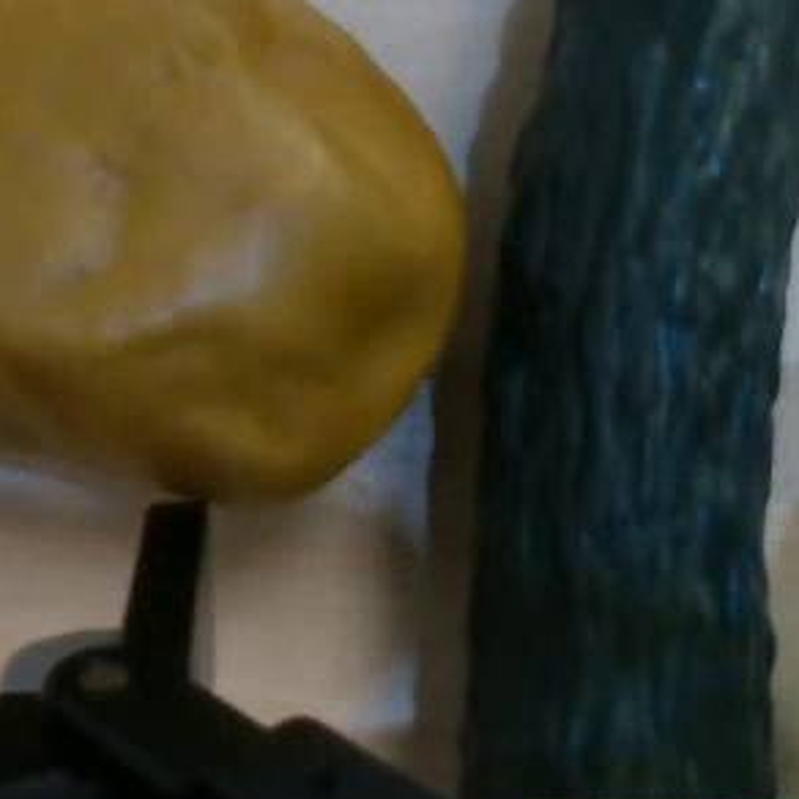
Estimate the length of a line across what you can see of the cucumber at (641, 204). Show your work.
Actual size ≈ 3.4 cm
Opposite edges: (514, 196), (798, 216)
Size in the image = sqrt((798 - 514)^2 + (216 - 196)^2) = 285 px
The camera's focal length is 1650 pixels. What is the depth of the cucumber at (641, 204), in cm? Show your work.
Depth = focal length * actual size / size in the image = 1650 * 3.4 / 285 = 19.7 cm
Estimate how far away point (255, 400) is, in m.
0.168
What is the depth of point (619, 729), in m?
0.181
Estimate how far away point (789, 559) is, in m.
0.219
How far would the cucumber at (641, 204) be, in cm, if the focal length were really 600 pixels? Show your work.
Depth = focal length * actual size / size in the image = 600 * 3.4 / 285 = 7.2 cm
